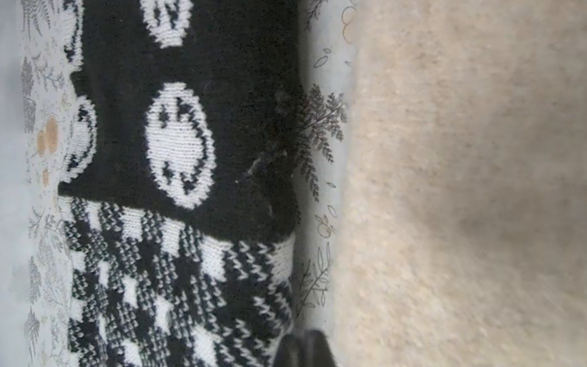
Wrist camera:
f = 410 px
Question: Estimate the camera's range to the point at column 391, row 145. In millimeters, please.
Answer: 134 mm

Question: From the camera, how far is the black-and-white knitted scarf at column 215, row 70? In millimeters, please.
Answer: 181 mm

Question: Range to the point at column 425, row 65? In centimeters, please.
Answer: 12.3 cm

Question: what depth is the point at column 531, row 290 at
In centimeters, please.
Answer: 11.3 cm

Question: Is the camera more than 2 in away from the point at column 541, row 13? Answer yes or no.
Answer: Yes

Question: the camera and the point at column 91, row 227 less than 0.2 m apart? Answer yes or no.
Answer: No

